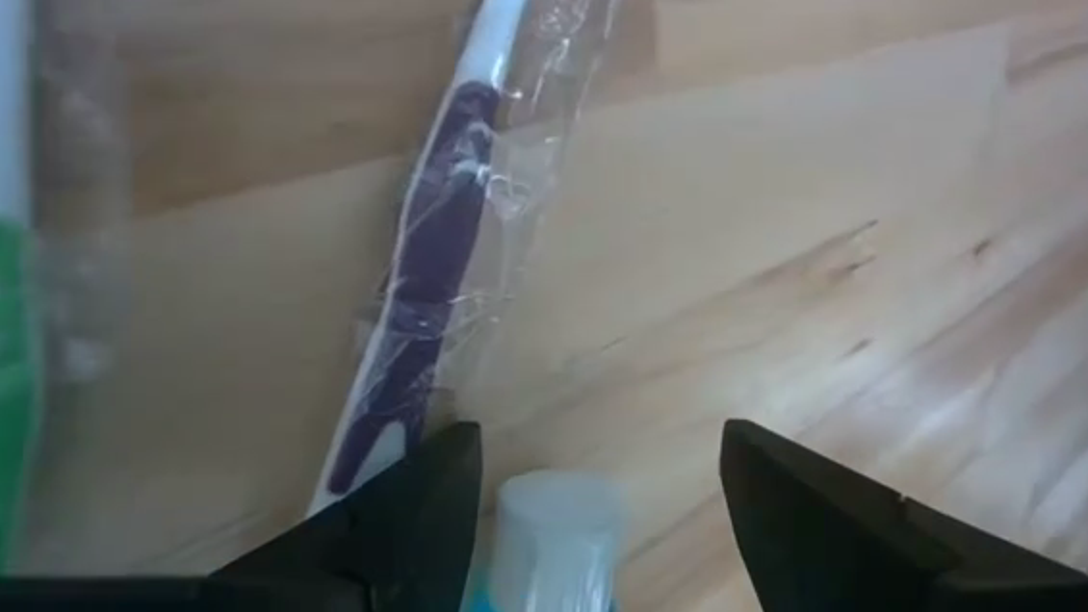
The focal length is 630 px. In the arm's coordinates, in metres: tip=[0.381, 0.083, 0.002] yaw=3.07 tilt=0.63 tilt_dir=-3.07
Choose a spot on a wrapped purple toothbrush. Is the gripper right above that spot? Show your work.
Wrapped purple toothbrush: at (416, 318)
Where the gripper would land: (572, 424)
Gap right in the picture ≈ -0.030 m
Gap up in the picture ≈ 0.025 m
Picture right, in the arm's axes = (cos(yaw), sin(yaw)) = (cos(3.07), sin(3.07)) = (-0.997, 0.072)
Picture up, in the arm's axes = (-sin(yaw), cos(yaw)) = (-0.072, -0.997)
Move = gap right × picture right + gap up × picture up = -0.030 × (-0.997, 0.072) + 0.025 × (-0.072, -0.997) = (0.028, -0.027) m
Target = tip + move = (0.381, 0.083) + (0.028, -0.027) = (0.409, 0.056) m
Length of the move = √(0.028² + (-0.027)²) = 0.039 m
Lined up (within 0.02 m)? 0.039 ≥ 0.02, so no
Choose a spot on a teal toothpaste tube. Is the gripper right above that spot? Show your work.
Teal toothpaste tube: at (551, 568)
Where the gripper would land: (572, 424)
Gap right in the picture ≈ -0.016 m
Gap up in the picture ≈ -0.016 m
Picture right, in the arm's axes = (cos(yaw), sin(yaw)) = (cos(3.07), sin(3.07)) = (-0.997, 0.072)
Picture up, in the arm's axes = (-sin(yaw), cos(yaw)) = (-0.072, -0.997)
Move = gap right × picture right + gap up × picture up = -0.016 × (-0.997, 0.072) + (-0.016) × (-0.072, -0.997) = (0.017, 0.015) m
Target = tip + move = (0.381, 0.083) + (0.017, 0.015) = (0.398, 0.098) m
Length of the move = √(0.017² + 0.015²) = 0.023 m
Lined up (within 0.02 m)? 0.023 ≥ 0.02, so no
